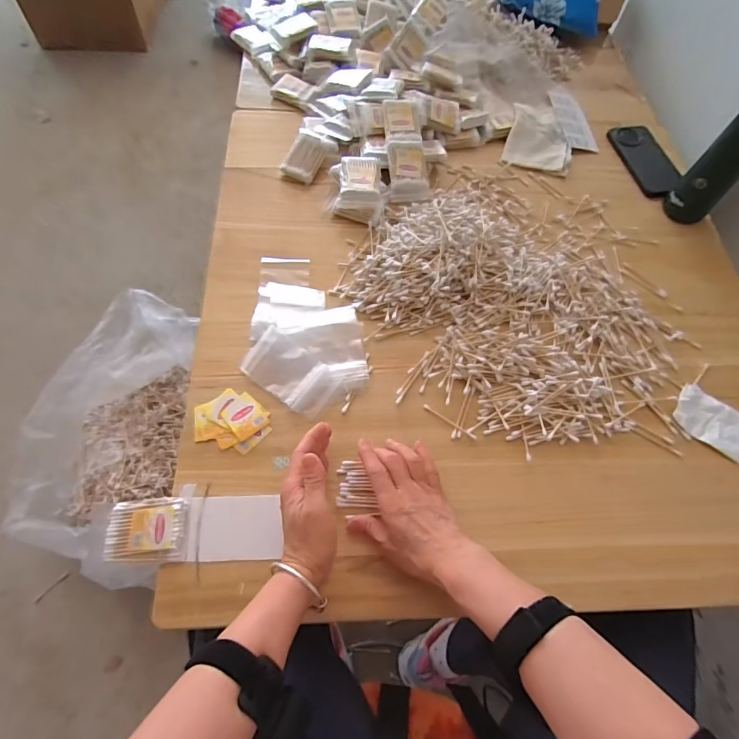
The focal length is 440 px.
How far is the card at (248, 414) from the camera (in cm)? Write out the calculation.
Edge pixels: (230, 399), (257, 433)
Actual size: about 4.9 cm
Apparent size = sqrt((257 - 230)^2 + (433 - 399)^2) = 43 px
Distance = focal length * actual size / apparent size = 440 * 4.9 / 43 = 50.1 cm
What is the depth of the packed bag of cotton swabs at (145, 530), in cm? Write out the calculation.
Edge pixels: (105, 529), (185, 529)
Actual size: about 8.1 cm
Apparent size = 185 - 105 = 80 px
Distance = focal length * actual size / apparent size = 440 * 8.1 / 80 = 44.5 cm
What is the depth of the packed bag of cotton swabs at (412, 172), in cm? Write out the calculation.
Edge pixels: (410, 141), (410, 202)
Actual size: about 9.0 cm
Apparent size = 202 - 141 = 61 px
Distance = focal length * actual size / apparent size = 440 * 9.0 / 61 = 64.9 cm
